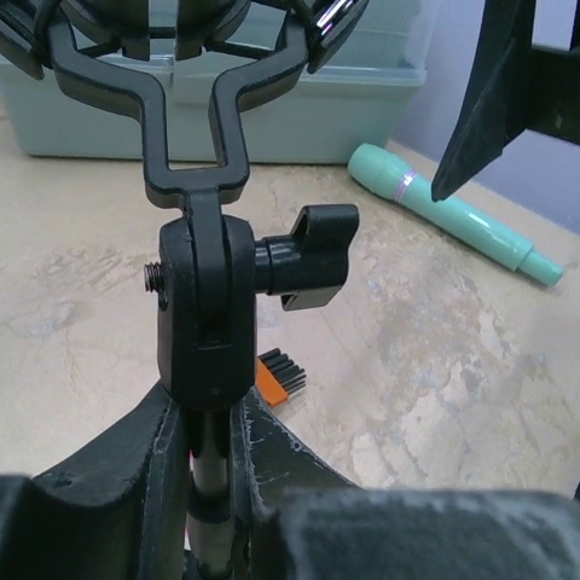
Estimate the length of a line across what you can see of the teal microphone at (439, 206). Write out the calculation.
Physical span: about 23.6 cm
Opposite edges: (352, 155), (559, 278)
Span in pixels = sqrt((559 - 352)^2 + (278 - 155)^2) = 241 px
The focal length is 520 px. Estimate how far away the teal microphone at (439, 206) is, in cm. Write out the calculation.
Distance from the camera = focal length * physical span / span in pixels = 520 * 23.6 / 241 = 50.9 cm
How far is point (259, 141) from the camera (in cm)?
55.2
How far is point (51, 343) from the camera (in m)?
0.387
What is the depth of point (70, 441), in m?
0.337
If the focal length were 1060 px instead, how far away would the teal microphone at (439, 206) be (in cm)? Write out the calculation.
Distance from the camera = focal length * physical span / span in pixels = 1060 * 23.6 / 241 = 103.8 cm
